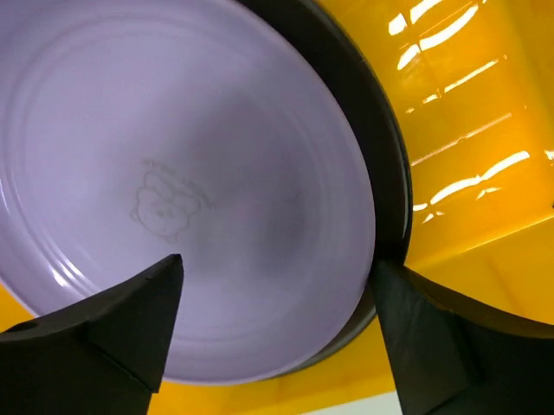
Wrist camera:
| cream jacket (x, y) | No cream jacket visible. |
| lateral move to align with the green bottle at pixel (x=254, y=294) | Green bottle not found. |
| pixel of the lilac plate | (x=190, y=189) |
